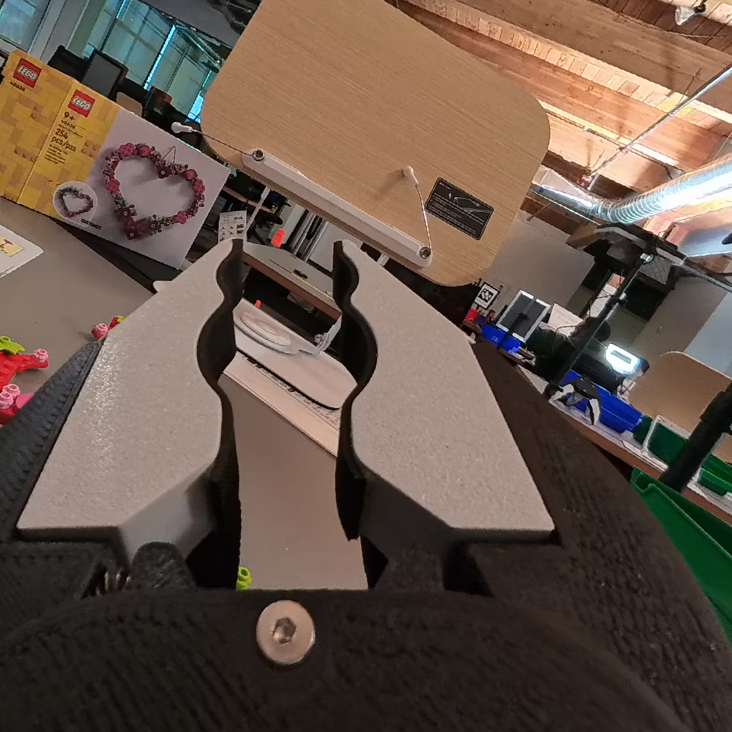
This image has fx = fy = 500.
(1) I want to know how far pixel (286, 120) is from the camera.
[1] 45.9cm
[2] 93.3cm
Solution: 1
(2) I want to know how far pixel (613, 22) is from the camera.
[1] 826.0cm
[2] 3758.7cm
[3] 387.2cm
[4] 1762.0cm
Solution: 3
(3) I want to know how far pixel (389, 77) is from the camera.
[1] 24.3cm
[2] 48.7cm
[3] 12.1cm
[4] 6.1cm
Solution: 2
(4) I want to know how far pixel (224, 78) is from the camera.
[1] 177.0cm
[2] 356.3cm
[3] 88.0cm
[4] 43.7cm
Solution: 4
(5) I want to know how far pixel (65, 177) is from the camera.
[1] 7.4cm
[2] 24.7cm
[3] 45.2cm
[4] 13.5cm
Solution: 3
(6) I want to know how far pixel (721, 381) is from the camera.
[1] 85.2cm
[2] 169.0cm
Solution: 2
